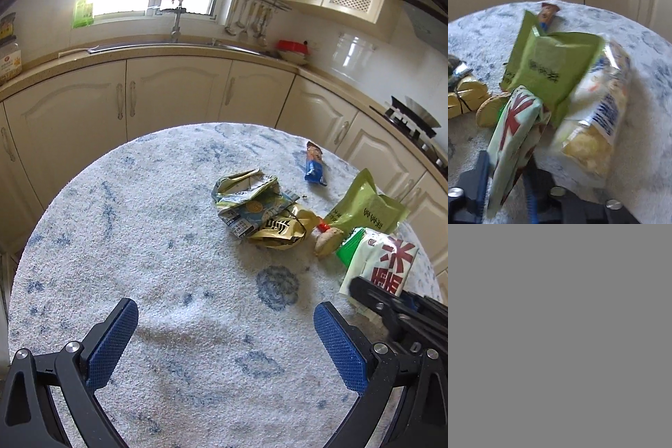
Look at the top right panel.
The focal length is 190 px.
**what depth is the green pouch at column 550, row 68 at
In m, please.**
0.129

**Tell me how far into the scene the round gold-coloured wrapper at column 489, row 109 sits, measured from the camera. In m, please.**
0.144

**Range to the spot at pixel column 634, row 213 in m?**
0.118

**Find the distance between the spot at pixel column 470, row 166 and the camera. In m, please.**
0.133

**Need to know the nearer one: the spot at pixel column 605, row 78 or the spot at pixel column 461, row 131.**
spot at pixel column 605, row 78

**How much is the distance from the round gold-coloured wrapper at column 489, row 109 to the spot at pixel column 459, row 104 in m?**
0.032

**What distance separates the crumpled yellow wrapper at column 453, row 102 from the camera in m?**
0.144

**Which of these is closer to the viewer: the spot at pixel column 611, row 44 or the spot at pixel column 577, row 115?**
spot at pixel column 577, row 115

